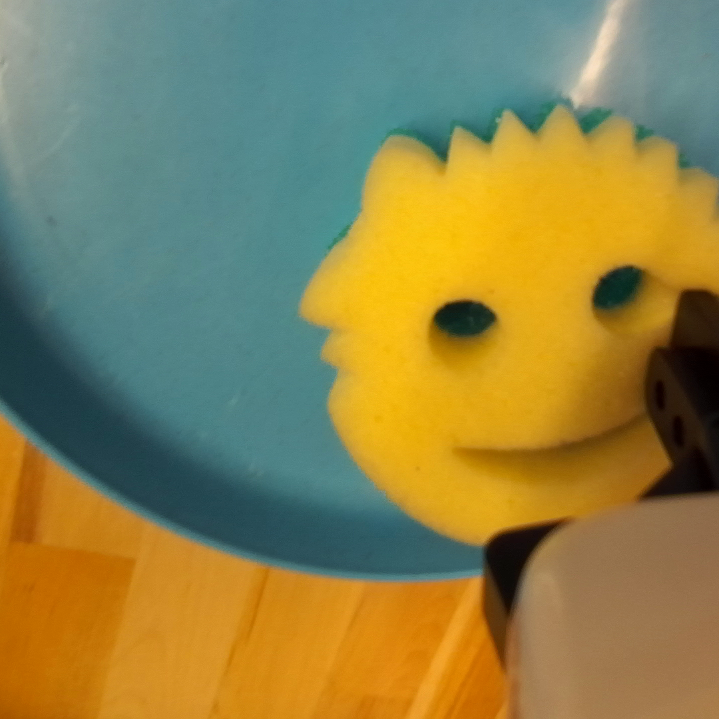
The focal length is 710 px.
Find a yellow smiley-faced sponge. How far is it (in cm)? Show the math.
Location: (521, 253)
Opposite edges: (413, 516), (624, 119)
Size in pixels = √((624 − 413)² + (516 − 119)²) = 450 px
Actual size ≈ 9.8 cm
Depth = focal length × actual size ÷ size in pixels = 710 × 9.8 ÷ 450 = 15.5 cm
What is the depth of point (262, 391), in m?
0.193
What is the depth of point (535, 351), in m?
0.153
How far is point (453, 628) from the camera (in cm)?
24.9
